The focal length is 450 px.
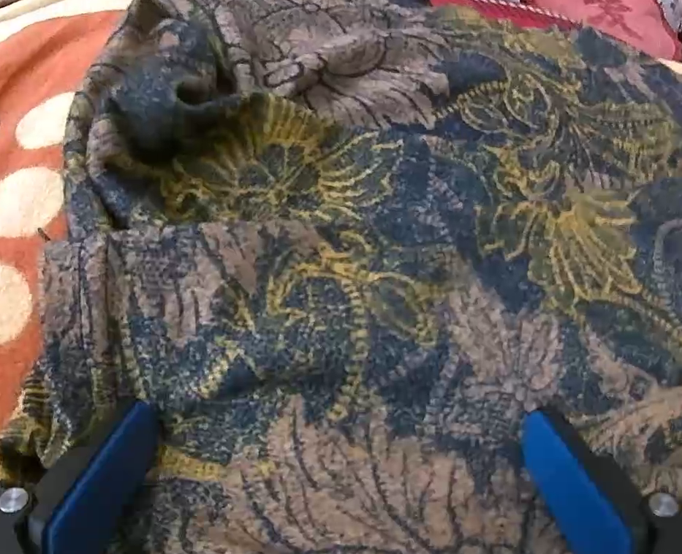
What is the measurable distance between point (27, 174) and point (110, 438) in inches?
4.48

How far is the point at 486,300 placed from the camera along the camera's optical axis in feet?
0.427

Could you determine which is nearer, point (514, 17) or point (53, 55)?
point (53, 55)

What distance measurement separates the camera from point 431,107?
0.167m

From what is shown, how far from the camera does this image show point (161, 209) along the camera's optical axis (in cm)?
13.3

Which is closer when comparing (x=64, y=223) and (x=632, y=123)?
(x=64, y=223)

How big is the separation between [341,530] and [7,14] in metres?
0.395

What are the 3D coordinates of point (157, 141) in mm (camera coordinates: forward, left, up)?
(133, 60, 44)

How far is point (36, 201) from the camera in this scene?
0.129 m

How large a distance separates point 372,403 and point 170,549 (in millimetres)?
59

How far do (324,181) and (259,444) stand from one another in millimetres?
90

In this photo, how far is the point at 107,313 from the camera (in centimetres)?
9.9

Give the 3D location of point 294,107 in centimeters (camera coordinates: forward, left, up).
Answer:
(14.7, 1.6, 5.9)

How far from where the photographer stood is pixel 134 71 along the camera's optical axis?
135 mm

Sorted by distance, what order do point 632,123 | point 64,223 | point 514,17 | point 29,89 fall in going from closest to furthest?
1. point 64,223
2. point 29,89
3. point 632,123
4. point 514,17

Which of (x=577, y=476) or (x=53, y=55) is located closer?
(x=577, y=476)

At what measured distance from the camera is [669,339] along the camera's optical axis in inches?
5.01

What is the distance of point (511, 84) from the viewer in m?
0.176

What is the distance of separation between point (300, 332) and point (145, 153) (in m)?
0.080

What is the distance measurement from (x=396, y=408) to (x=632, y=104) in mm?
201

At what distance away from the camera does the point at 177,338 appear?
0.103 m

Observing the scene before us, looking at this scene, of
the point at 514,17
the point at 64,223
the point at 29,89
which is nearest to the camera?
the point at 64,223

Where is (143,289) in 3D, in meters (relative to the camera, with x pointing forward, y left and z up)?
(0.105, 0.049, -0.003)
